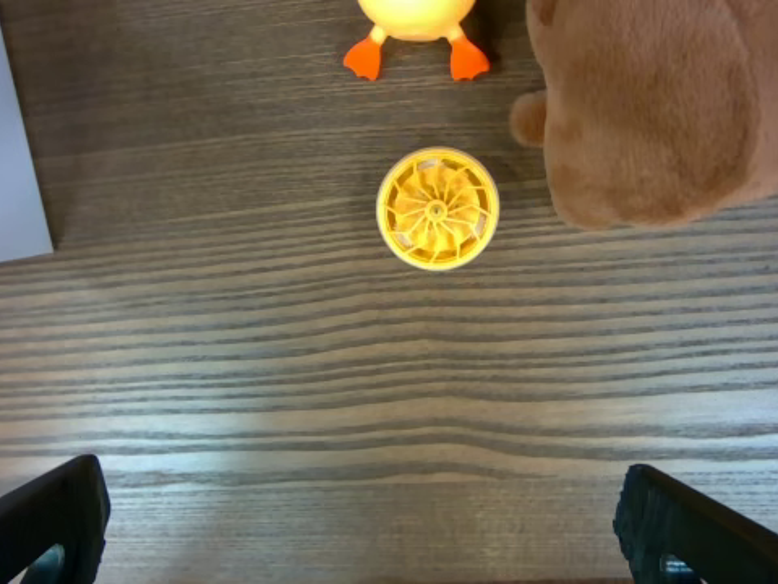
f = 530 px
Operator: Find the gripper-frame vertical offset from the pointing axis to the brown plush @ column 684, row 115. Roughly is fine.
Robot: Up 5 cm
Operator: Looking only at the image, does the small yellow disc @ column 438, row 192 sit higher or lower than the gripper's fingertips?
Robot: Higher
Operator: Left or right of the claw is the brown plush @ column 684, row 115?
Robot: Right
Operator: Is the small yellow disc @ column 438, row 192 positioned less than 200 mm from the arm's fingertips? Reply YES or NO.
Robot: YES
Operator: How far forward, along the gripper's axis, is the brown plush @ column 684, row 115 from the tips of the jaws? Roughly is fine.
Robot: Approximately 9 cm
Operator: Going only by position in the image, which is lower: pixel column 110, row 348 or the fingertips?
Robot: The fingertips
